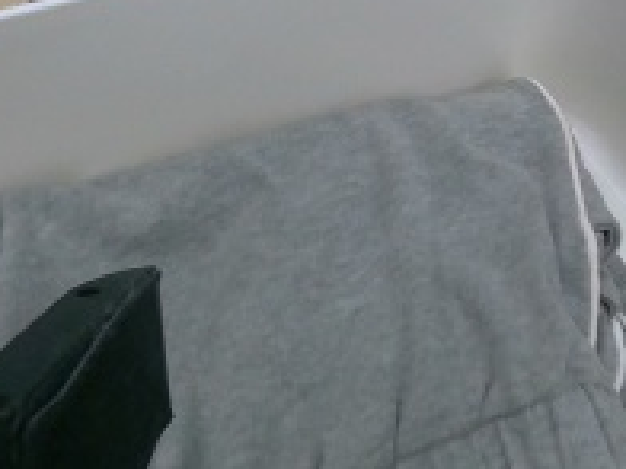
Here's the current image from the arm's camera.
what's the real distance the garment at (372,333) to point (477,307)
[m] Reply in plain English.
Roughly 0.033 meters in a straight line.

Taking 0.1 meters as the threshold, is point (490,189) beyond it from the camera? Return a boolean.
true

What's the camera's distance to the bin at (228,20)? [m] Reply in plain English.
Depth: 0.217 meters.

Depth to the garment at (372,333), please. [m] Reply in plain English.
The camera is 0.208 meters from the garment at (372,333).

